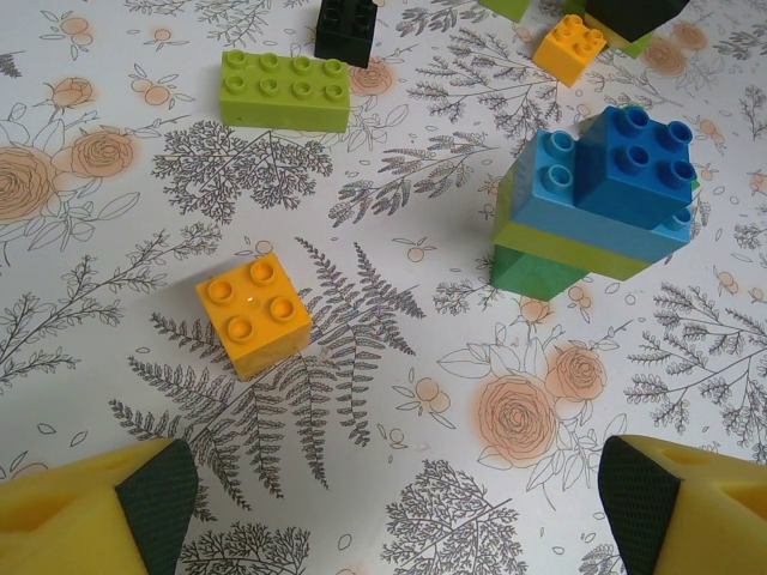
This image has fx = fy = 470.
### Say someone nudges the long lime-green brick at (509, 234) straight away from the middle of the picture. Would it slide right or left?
Right

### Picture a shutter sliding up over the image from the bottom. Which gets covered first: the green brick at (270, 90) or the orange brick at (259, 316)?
The orange brick

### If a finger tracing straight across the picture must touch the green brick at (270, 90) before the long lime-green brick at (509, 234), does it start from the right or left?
Left

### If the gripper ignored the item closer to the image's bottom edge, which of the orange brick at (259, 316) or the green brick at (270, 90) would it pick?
The green brick

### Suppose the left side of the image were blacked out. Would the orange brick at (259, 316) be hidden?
Yes

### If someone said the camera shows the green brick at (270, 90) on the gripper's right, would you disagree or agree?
Disagree

